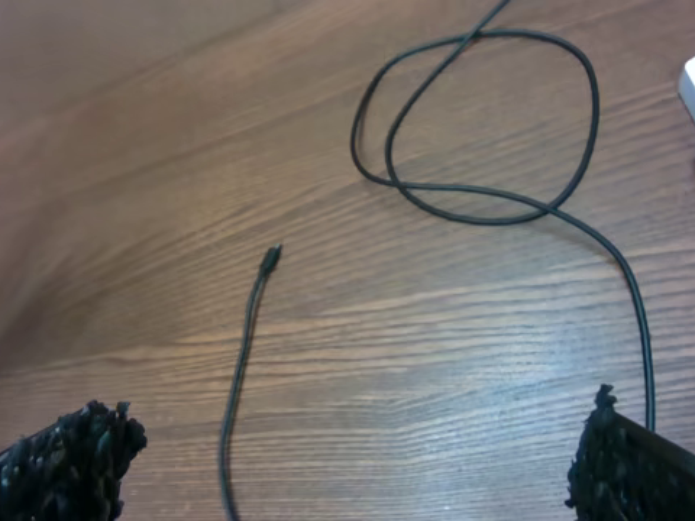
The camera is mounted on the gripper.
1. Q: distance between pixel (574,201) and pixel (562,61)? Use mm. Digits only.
130
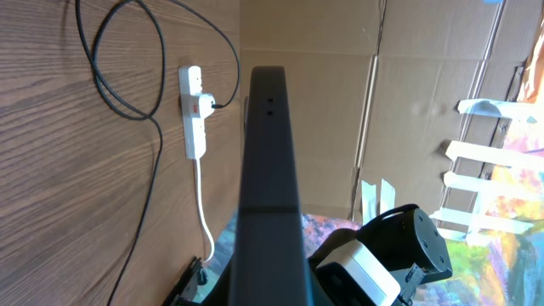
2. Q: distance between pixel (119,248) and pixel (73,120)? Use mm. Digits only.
224
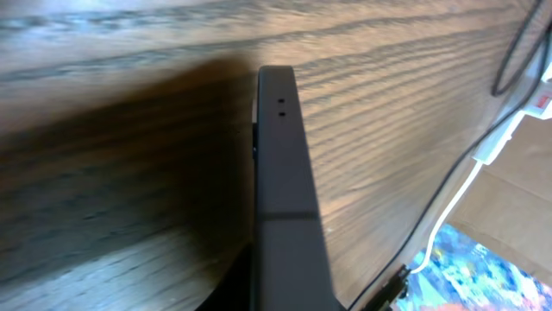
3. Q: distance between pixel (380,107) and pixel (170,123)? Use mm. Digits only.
109
